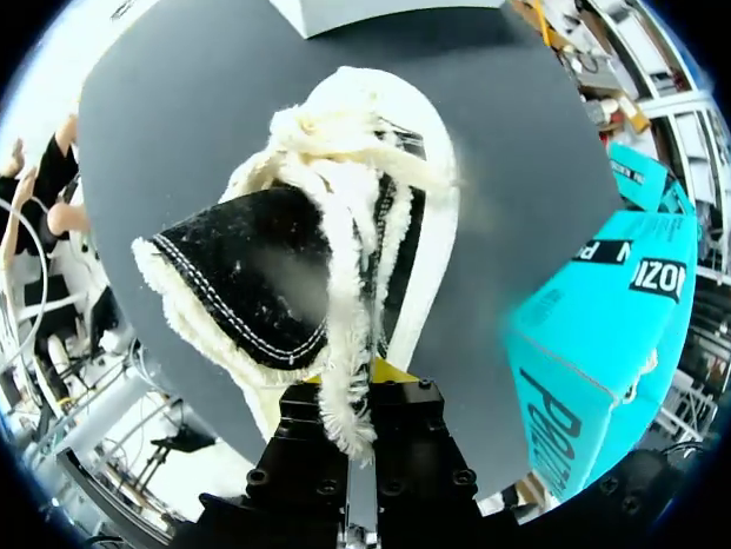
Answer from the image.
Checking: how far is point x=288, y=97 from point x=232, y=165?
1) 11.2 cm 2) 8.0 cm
2
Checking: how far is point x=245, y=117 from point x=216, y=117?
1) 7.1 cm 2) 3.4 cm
2
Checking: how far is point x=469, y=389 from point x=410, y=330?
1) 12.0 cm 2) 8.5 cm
1
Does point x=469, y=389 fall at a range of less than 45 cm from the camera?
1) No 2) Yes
2
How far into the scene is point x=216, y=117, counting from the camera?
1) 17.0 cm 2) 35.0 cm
1
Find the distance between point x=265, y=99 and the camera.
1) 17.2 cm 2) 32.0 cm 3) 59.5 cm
1
